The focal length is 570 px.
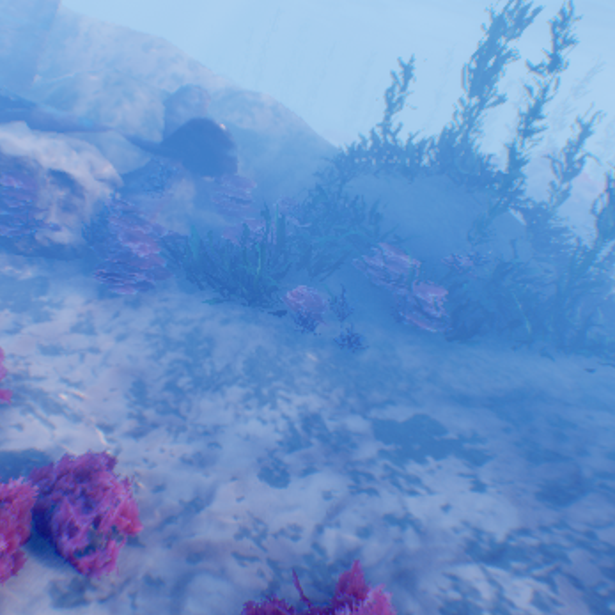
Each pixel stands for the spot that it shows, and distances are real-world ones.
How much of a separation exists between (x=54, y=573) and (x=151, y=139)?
1079cm

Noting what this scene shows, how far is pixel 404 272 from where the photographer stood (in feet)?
39.3

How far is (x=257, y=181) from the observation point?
49.9 feet

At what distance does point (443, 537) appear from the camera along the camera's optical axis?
6.39 m

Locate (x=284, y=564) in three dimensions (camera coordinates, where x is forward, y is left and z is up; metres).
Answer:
(5.81, 0.26, -2.50)

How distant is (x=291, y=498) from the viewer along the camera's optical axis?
22.6 feet

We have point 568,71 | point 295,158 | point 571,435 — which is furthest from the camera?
point 568,71

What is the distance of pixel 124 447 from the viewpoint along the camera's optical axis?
741cm

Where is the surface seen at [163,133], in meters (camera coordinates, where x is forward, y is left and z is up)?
(13.90, 3.69, 4.46)

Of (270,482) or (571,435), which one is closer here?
(270,482)

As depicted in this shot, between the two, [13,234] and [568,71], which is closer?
[13,234]

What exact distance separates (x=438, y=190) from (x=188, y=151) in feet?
19.9

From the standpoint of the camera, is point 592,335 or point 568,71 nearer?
point 592,335

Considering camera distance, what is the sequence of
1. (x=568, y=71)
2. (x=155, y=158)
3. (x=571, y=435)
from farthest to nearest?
(x=568, y=71) > (x=155, y=158) > (x=571, y=435)

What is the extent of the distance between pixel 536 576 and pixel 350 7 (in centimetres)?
7338

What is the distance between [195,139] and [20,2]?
9.06 m

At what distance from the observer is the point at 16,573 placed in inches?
185

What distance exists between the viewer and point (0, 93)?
41.6 ft

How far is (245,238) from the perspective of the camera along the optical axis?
13.1 meters

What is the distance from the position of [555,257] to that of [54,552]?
41.9 ft

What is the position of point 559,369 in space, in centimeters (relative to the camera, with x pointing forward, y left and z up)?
(1071, -449, -106)

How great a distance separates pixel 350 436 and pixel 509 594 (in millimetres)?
3038

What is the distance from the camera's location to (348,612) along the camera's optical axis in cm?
442
